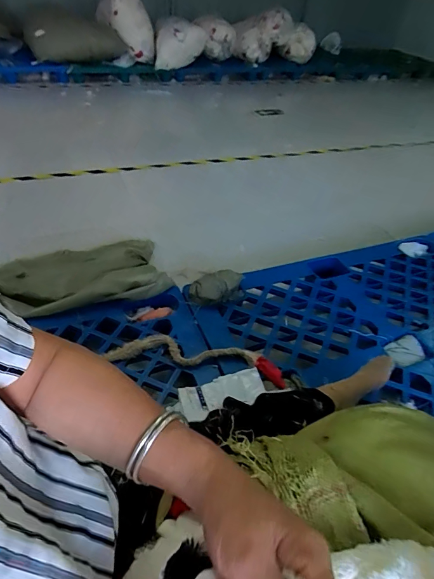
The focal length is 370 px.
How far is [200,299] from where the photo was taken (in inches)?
48.01

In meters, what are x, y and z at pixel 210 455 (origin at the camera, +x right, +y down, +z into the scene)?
(-0.005, 0.127, 0.281)

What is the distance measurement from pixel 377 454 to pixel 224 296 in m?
0.79

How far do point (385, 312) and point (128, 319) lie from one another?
2.949 ft

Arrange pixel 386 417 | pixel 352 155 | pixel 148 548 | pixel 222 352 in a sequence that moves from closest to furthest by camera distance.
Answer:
pixel 148 548 → pixel 386 417 → pixel 222 352 → pixel 352 155

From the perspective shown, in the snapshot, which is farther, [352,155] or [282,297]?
[352,155]

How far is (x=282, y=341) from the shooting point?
3.808ft

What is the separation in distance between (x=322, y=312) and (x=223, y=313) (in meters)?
0.35

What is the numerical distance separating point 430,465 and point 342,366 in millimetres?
691

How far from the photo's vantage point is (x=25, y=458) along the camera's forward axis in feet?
1.09

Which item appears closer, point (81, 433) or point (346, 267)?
point (81, 433)

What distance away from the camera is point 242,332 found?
1175 millimetres

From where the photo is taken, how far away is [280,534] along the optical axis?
8.90 inches

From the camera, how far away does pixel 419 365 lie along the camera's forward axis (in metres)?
1.14

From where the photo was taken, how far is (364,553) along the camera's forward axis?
374 mm

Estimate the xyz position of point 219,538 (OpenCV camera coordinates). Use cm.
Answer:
(0.2, 15.9, 23.4)

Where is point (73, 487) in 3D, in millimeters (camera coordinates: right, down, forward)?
(-152, 210, 389)

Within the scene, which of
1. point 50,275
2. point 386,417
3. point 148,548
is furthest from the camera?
point 50,275

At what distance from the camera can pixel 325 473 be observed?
0.44m

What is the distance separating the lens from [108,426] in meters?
0.32

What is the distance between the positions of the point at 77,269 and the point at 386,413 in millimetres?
1218

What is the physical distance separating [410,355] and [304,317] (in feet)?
1.14

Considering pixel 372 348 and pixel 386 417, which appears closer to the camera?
pixel 386 417
